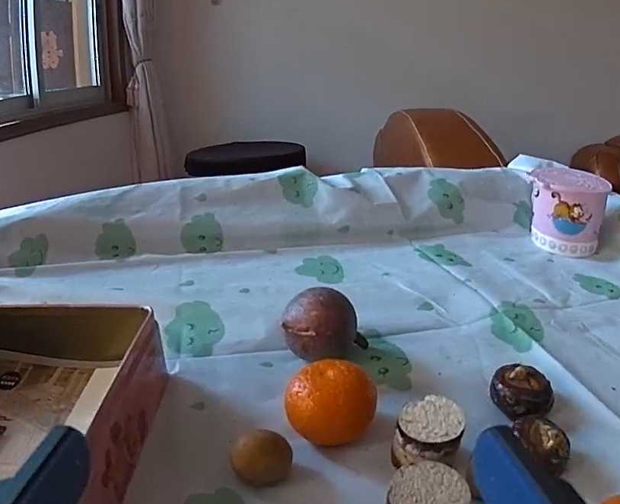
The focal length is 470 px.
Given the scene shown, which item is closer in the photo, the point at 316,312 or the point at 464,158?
the point at 316,312

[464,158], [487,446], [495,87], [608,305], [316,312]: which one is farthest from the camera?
[495,87]

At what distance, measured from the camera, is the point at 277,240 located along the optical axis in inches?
18.95

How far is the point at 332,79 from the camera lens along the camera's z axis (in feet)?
8.08

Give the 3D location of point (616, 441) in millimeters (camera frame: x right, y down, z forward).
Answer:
(173, 99, 201)

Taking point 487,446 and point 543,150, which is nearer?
point 487,446

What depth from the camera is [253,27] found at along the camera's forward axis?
2.38m

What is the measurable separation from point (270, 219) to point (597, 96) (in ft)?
8.97

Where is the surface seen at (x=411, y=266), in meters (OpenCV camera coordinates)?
(0.096, 0.013, 0.432)

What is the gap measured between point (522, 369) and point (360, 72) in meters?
2.45

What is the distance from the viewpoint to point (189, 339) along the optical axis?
12.25 inches

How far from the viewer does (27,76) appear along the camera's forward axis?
156.1cm

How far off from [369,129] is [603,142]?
4.885 ft

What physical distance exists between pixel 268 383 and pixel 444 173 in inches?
15.72

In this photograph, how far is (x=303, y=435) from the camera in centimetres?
21.4

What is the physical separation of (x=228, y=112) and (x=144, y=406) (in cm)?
251.3

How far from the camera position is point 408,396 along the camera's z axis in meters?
0.26

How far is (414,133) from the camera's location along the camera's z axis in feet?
4.97

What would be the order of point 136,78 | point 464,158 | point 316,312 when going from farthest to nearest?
point 136,78 > point 464,158 > point 316,312

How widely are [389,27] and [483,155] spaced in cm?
133.2

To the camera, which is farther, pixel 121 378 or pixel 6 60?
pixel 6 60

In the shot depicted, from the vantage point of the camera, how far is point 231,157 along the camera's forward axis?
2.15 meters

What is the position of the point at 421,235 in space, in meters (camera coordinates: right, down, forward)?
(0.124, -0.019, 0.510)
